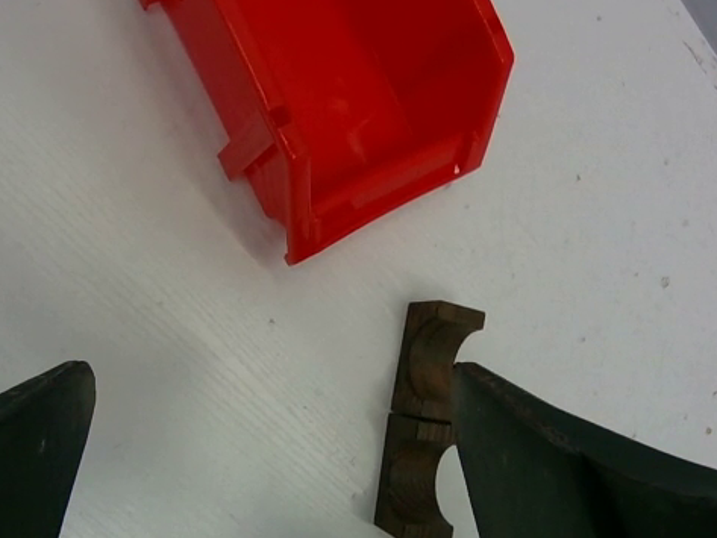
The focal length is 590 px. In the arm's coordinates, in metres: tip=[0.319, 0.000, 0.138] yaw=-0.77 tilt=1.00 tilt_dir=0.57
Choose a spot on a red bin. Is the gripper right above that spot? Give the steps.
Red bin: at (353, 58)
Where the gripper would land: (176, 391)
Offset right in the picture ~ 0.088 m
Offset up in the picture ~ 0.178 m
Picture right, in the arm's axes = (cos(yaw), sin(yaw)) = (cos(-0.77), sin(-0.77)) = (0.718, -0.696)
Picture up, in the arm's axes = (-sin(yaw), cos(yaw)) = (0.696, 0.718)
Move = offset right * picture right + offset up * picture up = 0.088 * (0.718, -0.696) + 0.178 * (0.696, 0.718) = (0.187, 0.067) m
Goal = tip + move = (0.319, 0.000) + (0.187, 0.067) = (0.506, 0.067) m
Length of the move = sqrt(0.187**2 + 0.067**2) = 0.199 m
Lined up (within 0.02 m)? 0.199 >= 0.02, so no
